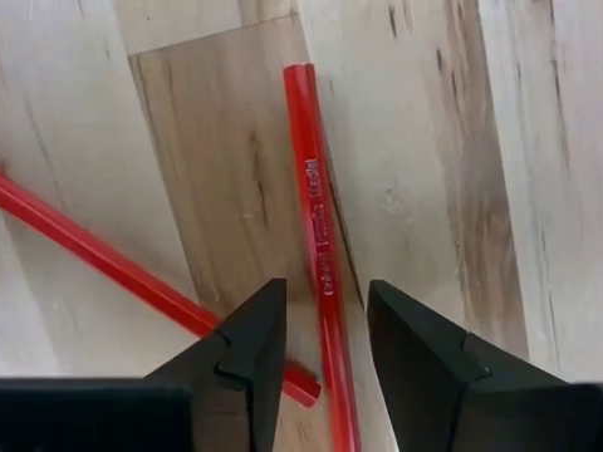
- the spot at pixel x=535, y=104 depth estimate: 0.105 meters
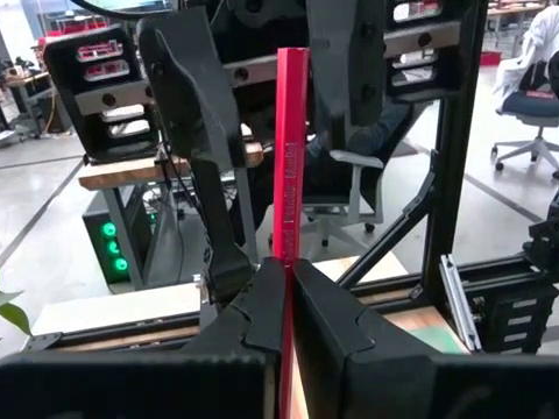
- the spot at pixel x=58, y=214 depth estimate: 3.319 meters
